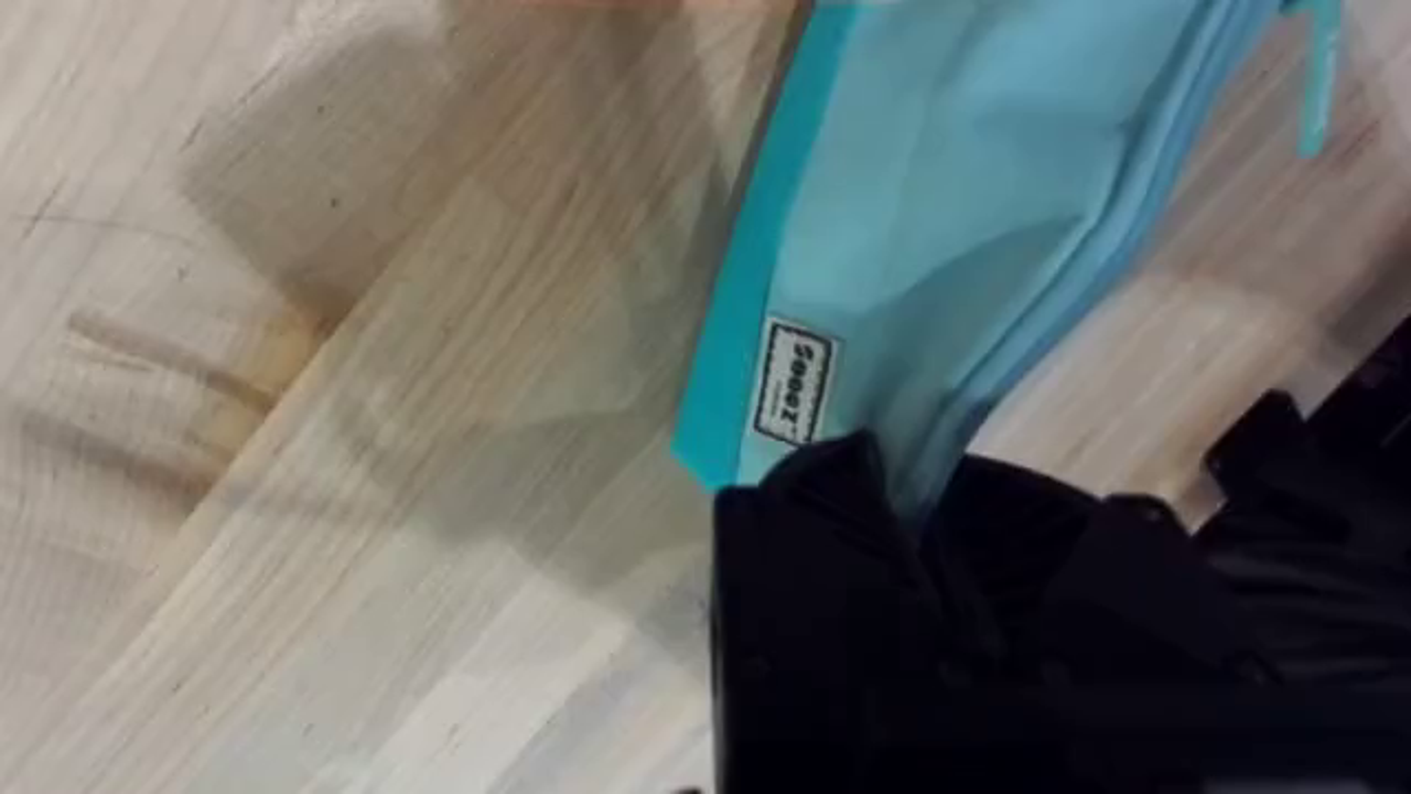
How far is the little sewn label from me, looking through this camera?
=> approximately 0.210 m
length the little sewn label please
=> approximately 0.030 m
